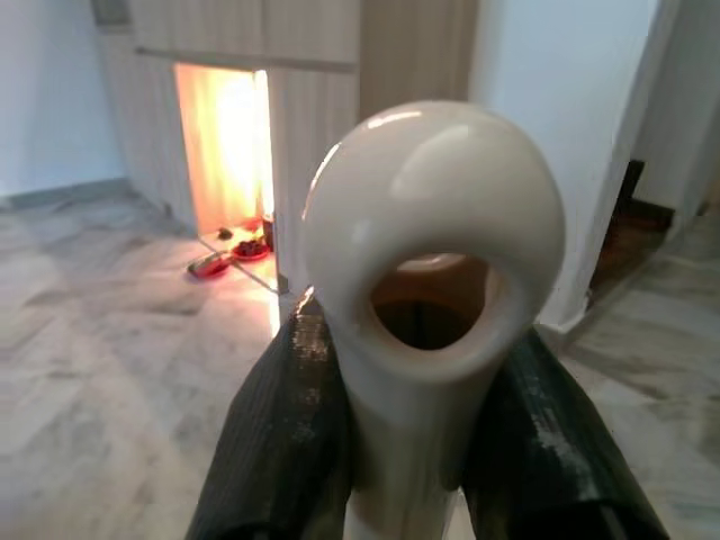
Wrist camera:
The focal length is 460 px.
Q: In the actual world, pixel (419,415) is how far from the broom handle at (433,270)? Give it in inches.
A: approximately 0.8 inches
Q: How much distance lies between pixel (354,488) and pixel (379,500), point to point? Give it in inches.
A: approximately 0.2 inches
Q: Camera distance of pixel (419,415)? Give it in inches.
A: approximately 2.4 inches
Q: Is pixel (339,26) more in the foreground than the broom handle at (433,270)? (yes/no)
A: no
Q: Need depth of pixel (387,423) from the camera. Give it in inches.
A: approximately 2.5 inches
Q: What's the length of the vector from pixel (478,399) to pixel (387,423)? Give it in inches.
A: approximately 0.5 inches
